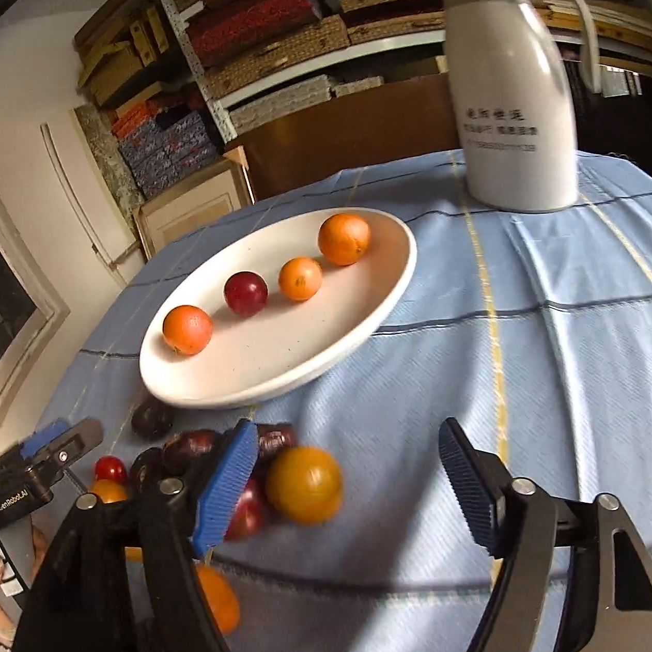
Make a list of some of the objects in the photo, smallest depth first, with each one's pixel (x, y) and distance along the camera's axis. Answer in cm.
1. orange fruit: [304, 484], 12.6 cm
2. red cherry tomato: [249, 515], 12.8 cm
3. dark brown date: [179, 452], 14.5 cm
4. dark brown date: [273, 438], 15.0 cm
5. orange fruit: [109, 491], 15.6 cm
6. dark brown date: [147, 469], 16.9 cm
7. red cherry tomato: [110, 467], 17.9 cm
8. dark brown date: [153, 418], 20.5 cm
9. orange fruit: [187, 329], 23.1 cm
10. white oval plate: [286, 346], 23.5 cm
11. orange fruit: [299, 279], 23.7 cm
12. red cherry tomato: [245, 292], 25.3 cm
13. orange fruit: [343, 238], 25.7 cm
14. brown wooden chair: [386, 122], 87.7 cm

